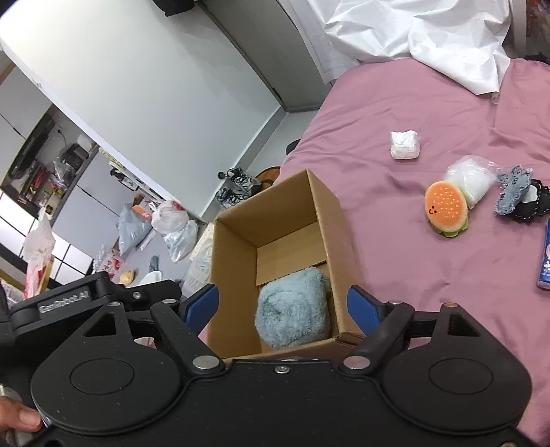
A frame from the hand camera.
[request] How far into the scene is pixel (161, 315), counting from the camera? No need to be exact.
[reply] 8 cm
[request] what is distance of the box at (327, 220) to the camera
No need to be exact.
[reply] 25 cm
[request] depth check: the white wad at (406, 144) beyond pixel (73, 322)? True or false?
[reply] true
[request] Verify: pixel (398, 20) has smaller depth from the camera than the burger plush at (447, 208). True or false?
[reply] false
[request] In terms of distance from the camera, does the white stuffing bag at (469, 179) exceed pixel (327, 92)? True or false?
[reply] false
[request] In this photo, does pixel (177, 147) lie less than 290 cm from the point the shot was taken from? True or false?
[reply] true
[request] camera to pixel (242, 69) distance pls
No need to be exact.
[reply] 132 cm
